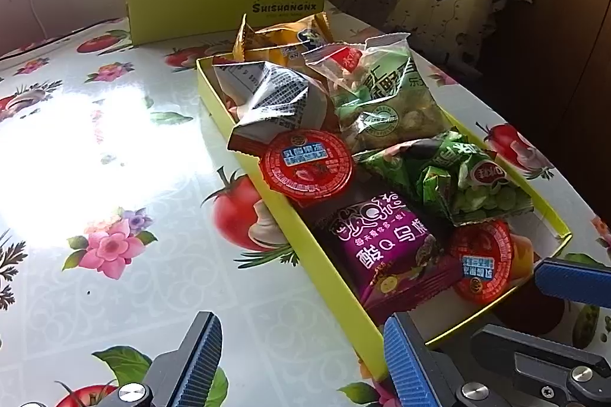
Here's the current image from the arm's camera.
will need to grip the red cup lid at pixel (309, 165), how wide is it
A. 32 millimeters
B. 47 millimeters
B
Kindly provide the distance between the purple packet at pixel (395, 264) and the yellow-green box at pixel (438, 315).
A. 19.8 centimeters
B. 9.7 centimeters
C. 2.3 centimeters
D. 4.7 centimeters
D
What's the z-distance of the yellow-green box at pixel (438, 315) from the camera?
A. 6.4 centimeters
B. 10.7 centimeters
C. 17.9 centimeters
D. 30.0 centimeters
C
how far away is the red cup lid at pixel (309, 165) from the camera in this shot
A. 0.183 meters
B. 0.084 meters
A
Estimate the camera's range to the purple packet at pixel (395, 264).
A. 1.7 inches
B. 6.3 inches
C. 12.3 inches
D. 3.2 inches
B
